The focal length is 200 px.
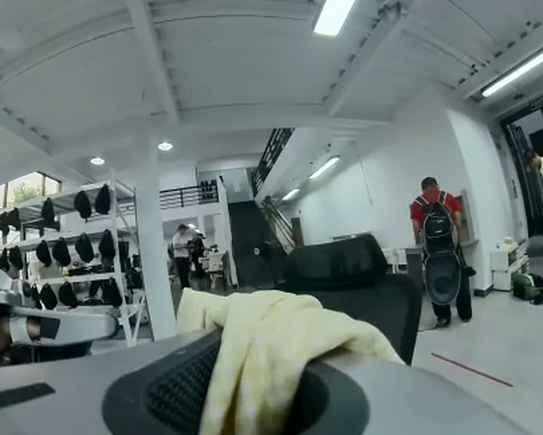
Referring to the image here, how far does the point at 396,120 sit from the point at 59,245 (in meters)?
4.614

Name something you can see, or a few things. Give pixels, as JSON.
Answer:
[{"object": "garment", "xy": [243, 388]}]

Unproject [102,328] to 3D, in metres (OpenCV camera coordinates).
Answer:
(-0.154, 0.102, 0.133)

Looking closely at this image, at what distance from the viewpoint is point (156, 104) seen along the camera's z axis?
2034mm

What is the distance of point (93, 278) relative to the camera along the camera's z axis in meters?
1.348

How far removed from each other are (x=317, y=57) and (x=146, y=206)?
2.471 metres

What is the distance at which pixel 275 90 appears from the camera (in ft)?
7.586

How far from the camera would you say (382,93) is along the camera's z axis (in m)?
2.545

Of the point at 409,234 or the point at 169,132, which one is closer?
the point at 169,132

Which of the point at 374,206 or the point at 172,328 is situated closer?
the point at 172,328

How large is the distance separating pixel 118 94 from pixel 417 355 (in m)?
3.828

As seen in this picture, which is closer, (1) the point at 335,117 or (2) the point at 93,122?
(2) the point at 93,122

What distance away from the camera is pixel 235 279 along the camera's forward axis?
383.6 centimetres

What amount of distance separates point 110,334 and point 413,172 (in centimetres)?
361.8

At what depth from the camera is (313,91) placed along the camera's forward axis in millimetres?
2443

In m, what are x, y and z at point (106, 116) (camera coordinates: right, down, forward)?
(-1.994, -1.306, 1.891)

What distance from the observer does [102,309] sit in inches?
59.59

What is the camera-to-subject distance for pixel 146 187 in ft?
6.733
